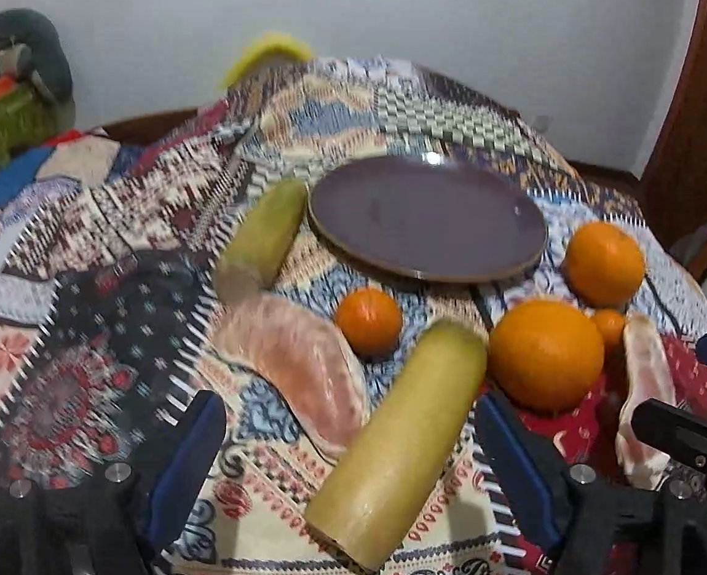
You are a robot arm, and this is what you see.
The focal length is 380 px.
Does the gap between the lens and the surface at (x=418, y=32) exceed 50 centimetres?
yes

Give me the range from the camera to the surface at (x=545, y=367). Answer in cm. Digits only.
15.7

Calculate the distance from the surface at (x=477, y=147) to the surface at (x=545, y=367). Answer in cm. Digits only.
36.9

what is distance between the surface at (x=418, y=32) and the surface at (x=305, y=34)
Answer in cm. Digits only.
44.0

